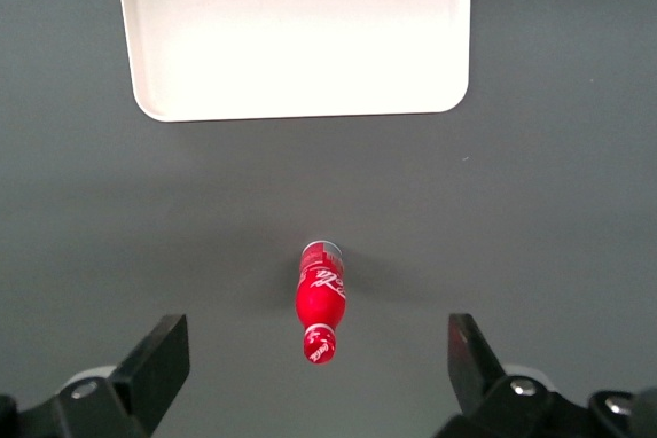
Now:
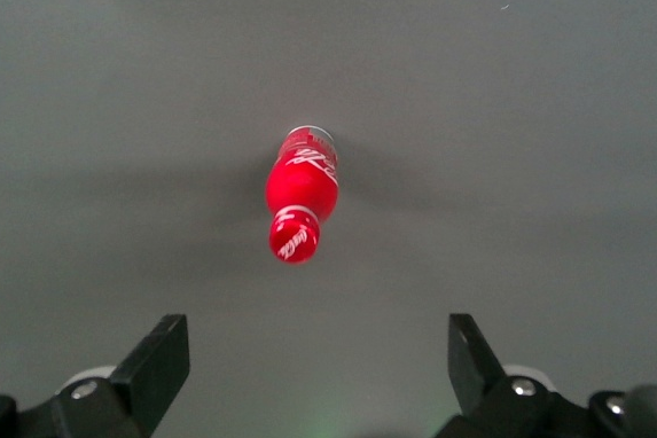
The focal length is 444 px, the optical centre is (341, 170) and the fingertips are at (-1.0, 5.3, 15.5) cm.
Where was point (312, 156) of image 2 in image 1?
[328, 278]
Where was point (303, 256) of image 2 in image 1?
[325, 359]
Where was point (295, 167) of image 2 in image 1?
[317, 290]
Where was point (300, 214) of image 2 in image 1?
[323, 331]
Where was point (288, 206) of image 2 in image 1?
[314, 324]
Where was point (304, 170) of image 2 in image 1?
[323, 292]
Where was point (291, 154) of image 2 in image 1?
[313, 275]
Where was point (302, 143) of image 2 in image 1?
[319, 263]
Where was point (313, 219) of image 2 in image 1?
[331, 333]
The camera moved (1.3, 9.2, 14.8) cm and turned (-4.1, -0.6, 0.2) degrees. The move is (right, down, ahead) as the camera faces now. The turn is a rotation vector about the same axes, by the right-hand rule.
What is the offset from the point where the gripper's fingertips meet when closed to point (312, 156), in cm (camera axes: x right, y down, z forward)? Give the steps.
In image 1: (328, 278)
Lens distortion: small
Corrected for the turn = (328, 278) rotated by (4.1, 0.6, -0.2) degrees = (333, 245)
Disparity in y = 245 - 156 = 89 px
Pixels from centre = 245 - 170 = 75 px
Depth = (focal length * move down - pixels from centre * move ahead) / disparity = (444 * 9.2 - 75 * 14.8) / 89 = (4084.8 - 1110) / 89 = 2974.8 / 89 = 33.4 cm
Right of the camera = (x - centre x) * depth / focal length = (312 - 341) * 33.4 / 444 = -2.2 cm
Down from the camera = (y - centre y) * depth / focal length = (156 - 170) * 33.4 / 444 = -1.1 cm
From the fingertips = (right, down, depth) - fingertips = (-2.2, -1.1, 33.4) - (-1.0, 5.3, 15.5) = (-1.2, -6.4, 17.9) cm
Would closing now pinch that exact spot? no
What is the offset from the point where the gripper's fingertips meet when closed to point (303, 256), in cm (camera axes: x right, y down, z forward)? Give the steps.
In image 1: (325, 359)
Lens distortion: small
Corrected for the turn = (325, 359) rotated by (4.1, 0.6, -0.2) degrees = (331, 323)
Disparity in y = 323 - 256 = 67 px
Pixels from centre = 323 - 170 = 153 px
Depth = (focal length * move down - pixels from centre * move ahead) / disparity = (444 * 9.2 - 153 * 14.8) / 67 = (4084.8 - 2264.4) / 67 = 1820.4 / 67 = 27.2 cm
Right of the camera = (x - centre x) * depth / focal length = (303 - 341) * 27.2 / 444 = -2.3 cm
Down from the camera = (y - centre y) * depth / focal length = (256 - 170) * 27.2 / 444 = 5.3 cm
From the fingertips = (right, down, depth) - fingertips = (-2.3, 5.3, 27.2) - (-1.0, 5.3, 15.5) = (-1.3, 0.0, 11.7) cm
Would closing now pinch that exact spot? no
